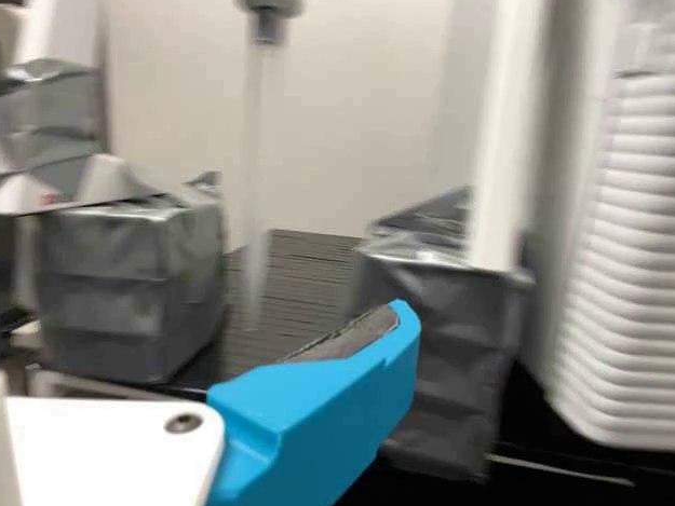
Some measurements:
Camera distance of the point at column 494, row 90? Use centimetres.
21.6cm.
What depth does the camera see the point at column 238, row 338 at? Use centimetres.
39.1cm.
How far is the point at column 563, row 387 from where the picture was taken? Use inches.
9.3in.
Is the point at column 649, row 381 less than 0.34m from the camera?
Yep.
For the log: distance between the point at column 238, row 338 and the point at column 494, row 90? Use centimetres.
27.5cm.
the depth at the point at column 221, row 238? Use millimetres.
376mm.
